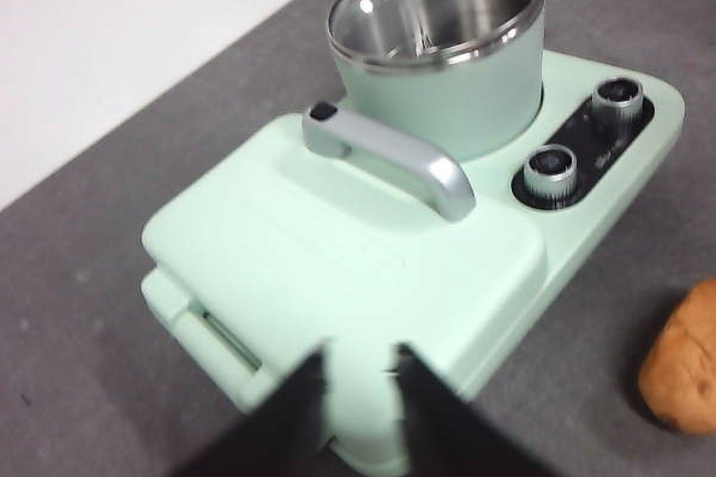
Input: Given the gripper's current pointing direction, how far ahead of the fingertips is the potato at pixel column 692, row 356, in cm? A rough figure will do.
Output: Close to 14 cm.
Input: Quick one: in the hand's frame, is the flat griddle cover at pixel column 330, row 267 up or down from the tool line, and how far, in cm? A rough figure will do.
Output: Move the gripper 7 cm down.
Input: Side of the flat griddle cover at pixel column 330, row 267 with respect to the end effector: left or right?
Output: Easy: left.
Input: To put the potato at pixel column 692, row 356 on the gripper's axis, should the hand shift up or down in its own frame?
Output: Move the gripper down.
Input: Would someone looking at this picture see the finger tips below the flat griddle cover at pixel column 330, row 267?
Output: Yes.
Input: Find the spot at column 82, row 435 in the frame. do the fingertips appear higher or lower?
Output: The fingertips are higher in the frame.
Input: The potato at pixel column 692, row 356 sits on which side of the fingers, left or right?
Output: Going by the photo, right.
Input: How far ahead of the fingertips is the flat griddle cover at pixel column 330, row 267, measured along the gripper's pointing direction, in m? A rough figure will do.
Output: Approx. 0.20 m.
